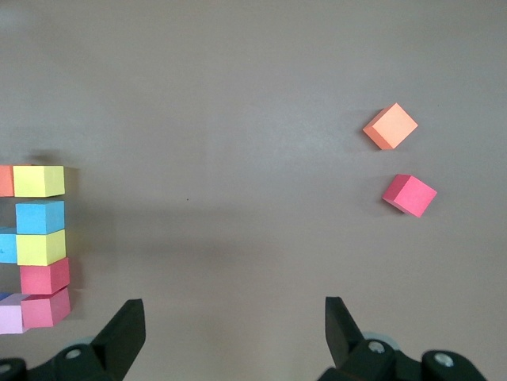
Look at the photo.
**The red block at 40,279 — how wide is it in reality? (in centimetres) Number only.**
5.7

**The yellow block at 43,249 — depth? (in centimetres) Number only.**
60.5

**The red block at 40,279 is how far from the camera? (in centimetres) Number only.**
61.3

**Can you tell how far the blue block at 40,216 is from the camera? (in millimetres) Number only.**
601

